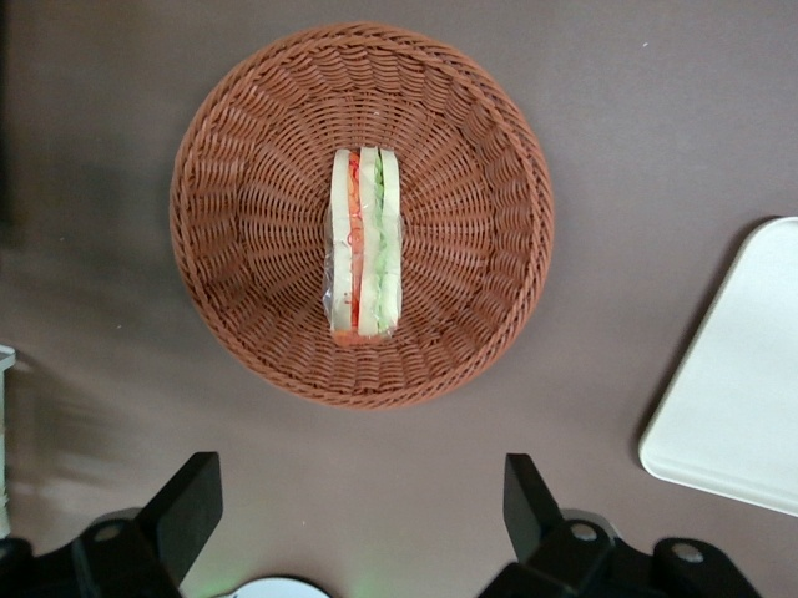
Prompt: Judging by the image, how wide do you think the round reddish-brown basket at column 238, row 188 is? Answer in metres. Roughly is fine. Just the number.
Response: 0.29

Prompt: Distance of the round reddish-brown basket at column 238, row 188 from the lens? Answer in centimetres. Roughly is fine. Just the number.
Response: 40

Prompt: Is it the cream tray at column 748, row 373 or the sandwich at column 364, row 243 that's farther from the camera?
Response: cream tray

